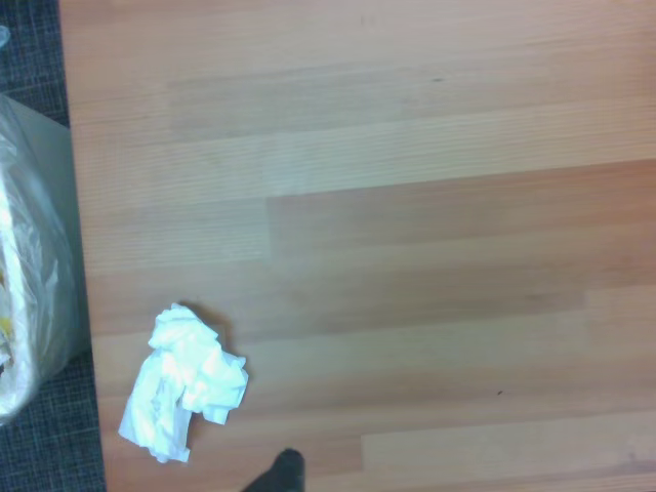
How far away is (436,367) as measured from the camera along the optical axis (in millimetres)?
441

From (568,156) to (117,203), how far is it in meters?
0.324

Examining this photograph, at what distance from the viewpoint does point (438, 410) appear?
44.1 cm

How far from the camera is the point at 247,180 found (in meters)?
0.443

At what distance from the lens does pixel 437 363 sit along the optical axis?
1.446 feet

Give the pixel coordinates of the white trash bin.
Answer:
(31,297)

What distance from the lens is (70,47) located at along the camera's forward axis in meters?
0.445

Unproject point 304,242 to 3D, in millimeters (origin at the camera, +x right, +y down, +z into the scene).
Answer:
(-23, -5, 442)

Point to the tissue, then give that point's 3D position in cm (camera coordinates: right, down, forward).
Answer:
[182,382], at (-10.7, 9.2, 42.7)

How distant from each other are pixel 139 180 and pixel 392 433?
25.6cm

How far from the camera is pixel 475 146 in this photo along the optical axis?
441 mm

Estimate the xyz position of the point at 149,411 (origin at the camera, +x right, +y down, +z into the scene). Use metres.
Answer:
(-0.130, 0.112, 0.427)

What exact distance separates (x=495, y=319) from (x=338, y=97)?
7.66 inches

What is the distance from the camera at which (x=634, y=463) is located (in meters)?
0.440

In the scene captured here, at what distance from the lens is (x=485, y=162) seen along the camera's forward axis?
44.1 cm

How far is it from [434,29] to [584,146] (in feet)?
0.446
